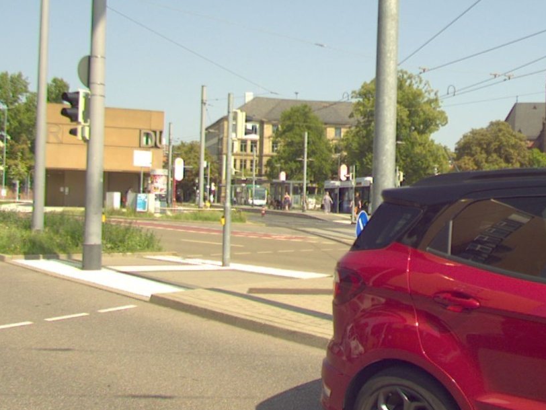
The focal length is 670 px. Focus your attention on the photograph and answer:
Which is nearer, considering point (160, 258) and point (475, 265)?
point (475, 265)

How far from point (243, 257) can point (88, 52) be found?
675cm

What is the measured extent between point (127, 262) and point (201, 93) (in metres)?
23.1

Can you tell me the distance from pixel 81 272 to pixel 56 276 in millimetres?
597

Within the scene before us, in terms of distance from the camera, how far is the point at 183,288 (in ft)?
34.3

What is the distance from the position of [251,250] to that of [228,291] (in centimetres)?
968

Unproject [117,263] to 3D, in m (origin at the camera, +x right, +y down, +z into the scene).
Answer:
(-3.22, 1.19, 14.56)

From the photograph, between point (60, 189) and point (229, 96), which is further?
point (60, 189)

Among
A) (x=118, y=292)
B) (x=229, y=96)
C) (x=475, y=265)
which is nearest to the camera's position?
(x=475, y=265)

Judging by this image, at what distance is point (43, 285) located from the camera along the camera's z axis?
10940 millimetres

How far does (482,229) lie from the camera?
310cm

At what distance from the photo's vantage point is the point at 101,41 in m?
12.5

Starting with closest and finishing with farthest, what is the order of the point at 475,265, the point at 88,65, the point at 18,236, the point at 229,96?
the point at 475,265, the point at 88,65, the point at 229,96, the point at 18,236

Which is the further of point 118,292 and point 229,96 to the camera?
point 229,96

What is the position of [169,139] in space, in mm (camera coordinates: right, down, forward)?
(-8516, -5386, 57090)

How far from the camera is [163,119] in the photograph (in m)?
53.5

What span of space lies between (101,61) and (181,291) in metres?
4.75

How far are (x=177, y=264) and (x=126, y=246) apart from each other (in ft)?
7.72

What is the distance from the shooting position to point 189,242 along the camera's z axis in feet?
72.0

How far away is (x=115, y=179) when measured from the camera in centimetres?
5668

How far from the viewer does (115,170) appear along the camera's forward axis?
173 feet

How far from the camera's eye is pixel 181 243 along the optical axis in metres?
22.0

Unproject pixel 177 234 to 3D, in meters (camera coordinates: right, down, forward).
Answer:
(-3.60, 1.10, 26.55)
